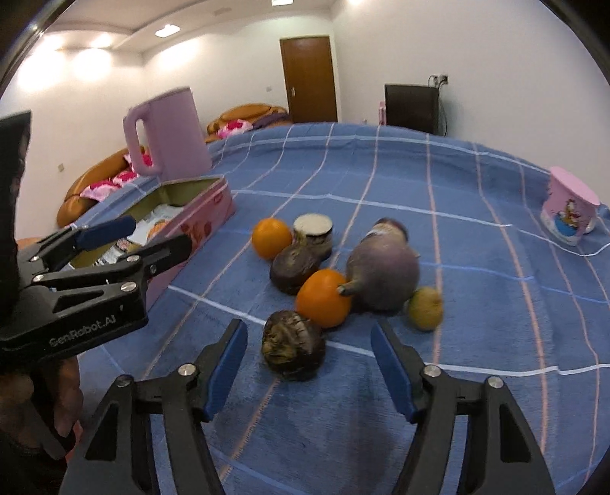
Quick one: depth of the spot at (251,455)? Use centimeters.
The spot at (251,455) sits about 8.8 cm away.
How far away does the spot at (185,397) sit from the point where this was shot? Use centimeters.
The spot at (185,397) sits about 5.8 cm away.
checking depth order, the spot at (407,125) or the spot at (239,208) nearer the camera?
The spot at (239,208) is nearer the lens.
i need the depth for the spot at (367,346)
Use centimeters.
13.4 cm or so.
depth from camera for the spot at (473,232)
Use centimeters.
That's 20.3 cm.
Find the depth of the spot at (478,224). Use centimeters.
The depth is 21.2 cm.
